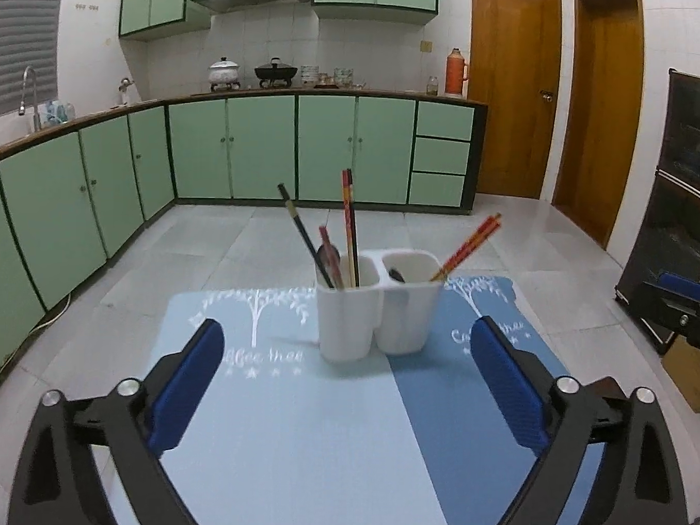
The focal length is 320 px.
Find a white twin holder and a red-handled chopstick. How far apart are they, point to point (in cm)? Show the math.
White twin holder: at (385, 308), depth ≈ 35.3 cm
Red-handled chopstick: at (489, 226), depth ≈ 29.4 cm
Offset in the image plane ≈ 13.5 cm
Depth offset = 35.3 - 29.4 = 5.9 cm
Total distance = √(offset in the image plane² + depth offset²) = √(13.5² + 5.9²) = 14.7 cm
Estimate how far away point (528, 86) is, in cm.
214.0
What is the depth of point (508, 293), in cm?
52.0
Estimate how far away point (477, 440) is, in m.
0.27
